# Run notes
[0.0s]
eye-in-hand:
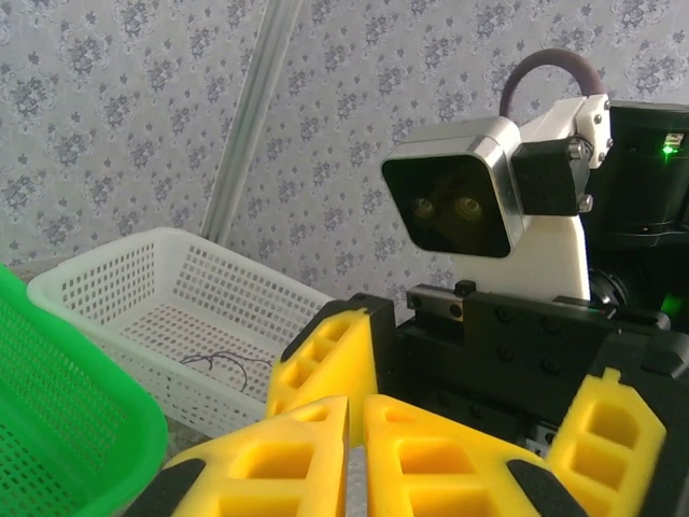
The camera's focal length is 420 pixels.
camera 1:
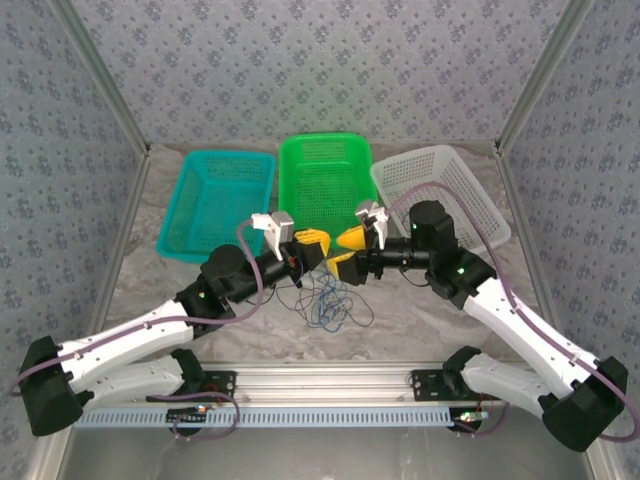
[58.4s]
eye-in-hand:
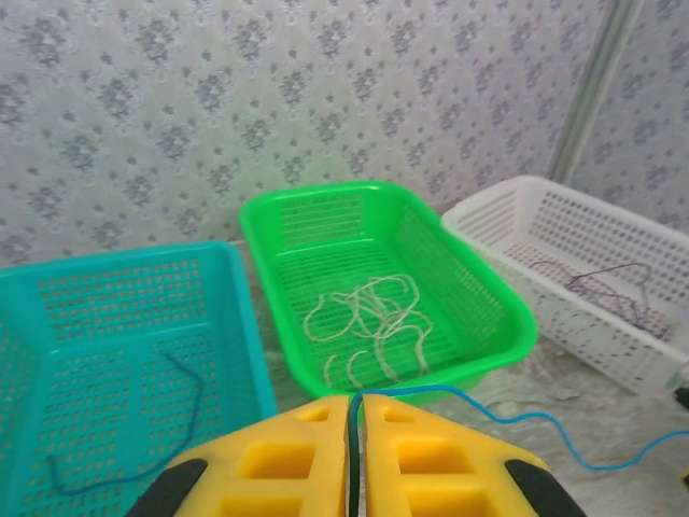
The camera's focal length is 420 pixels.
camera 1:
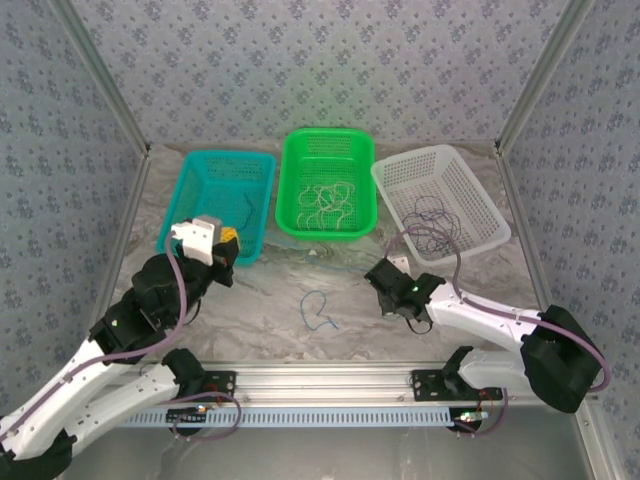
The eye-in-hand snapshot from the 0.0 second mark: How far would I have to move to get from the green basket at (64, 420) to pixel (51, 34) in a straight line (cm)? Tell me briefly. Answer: approx 44.9 centimeters
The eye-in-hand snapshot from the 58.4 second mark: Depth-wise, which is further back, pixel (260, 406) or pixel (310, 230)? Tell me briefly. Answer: pixel (310, 230)
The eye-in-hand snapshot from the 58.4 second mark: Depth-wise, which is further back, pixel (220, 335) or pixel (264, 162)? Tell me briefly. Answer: Pixel (264, 162) sits farther back.
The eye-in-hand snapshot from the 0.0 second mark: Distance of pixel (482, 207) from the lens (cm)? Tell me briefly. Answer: 13.0 centimeters.
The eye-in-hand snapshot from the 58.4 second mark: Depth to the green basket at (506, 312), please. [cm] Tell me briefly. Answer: It's roughly 46.6 centimeters from the lens.
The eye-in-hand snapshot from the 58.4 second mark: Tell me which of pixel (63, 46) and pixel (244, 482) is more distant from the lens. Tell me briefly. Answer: Pixel (63, 46) is more distant.
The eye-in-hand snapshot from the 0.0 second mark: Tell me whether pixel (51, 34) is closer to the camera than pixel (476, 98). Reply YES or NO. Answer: YES
